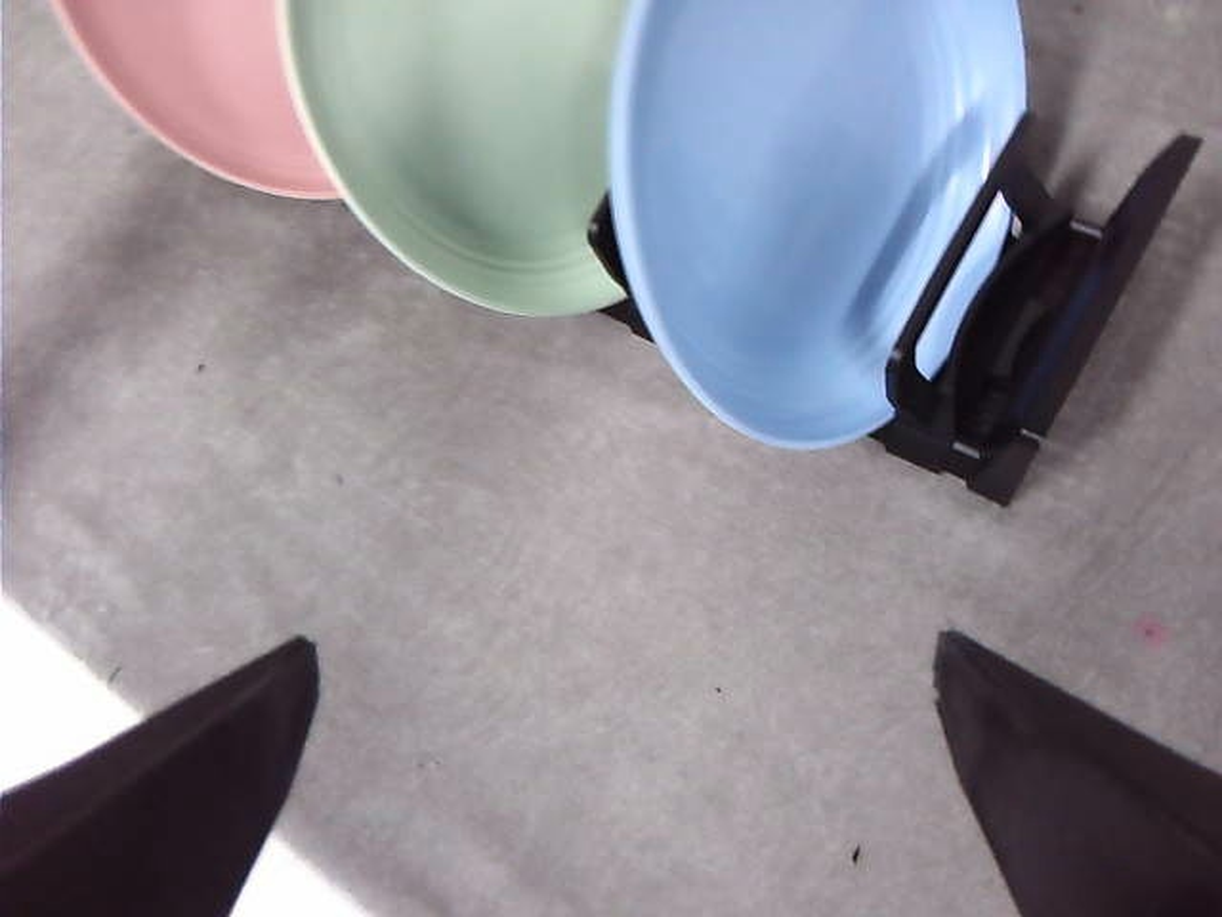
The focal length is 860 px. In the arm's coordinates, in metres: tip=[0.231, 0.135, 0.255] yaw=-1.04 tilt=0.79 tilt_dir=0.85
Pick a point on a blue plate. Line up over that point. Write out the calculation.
Blue plate: at (804, 213)
Where the gripper would land: (804, 742)
Gap right in the picture: about 0.020 m
Gap up in the picture: about 0.177 m
Picture right, in the arm's axes = (cos(yaw), sin(yaw)) = (cos(-1.04), sin(-1.04)) = (0.506, -0.862)
Picture up, in the arm's axes = (-sin(yaw), cos(yaw)) = (0.862, 0.506)
Move = gap right * picture right + gap up * picture up = 0.020 * (0.506, -0.862) + 0.177 * (0.862, 0.506) = (0.163, 0.072) m
Goal = tip + move = (0.231, 0.135) + (0.163, 0.072) = (0.394, 0.207) m
Distance to move = sqrt(0.163^2 + 0.072^2) = 0.178 m
Lined up before moving (within 0.02 m)? 0.178 >= 0.02, so no
